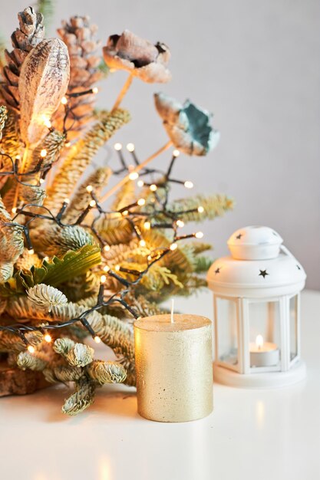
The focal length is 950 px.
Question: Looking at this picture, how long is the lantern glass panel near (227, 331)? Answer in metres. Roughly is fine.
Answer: About 0.1 m.

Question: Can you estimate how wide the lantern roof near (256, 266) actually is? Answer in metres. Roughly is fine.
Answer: About 0.1 m.

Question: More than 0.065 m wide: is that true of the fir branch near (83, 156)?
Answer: No.

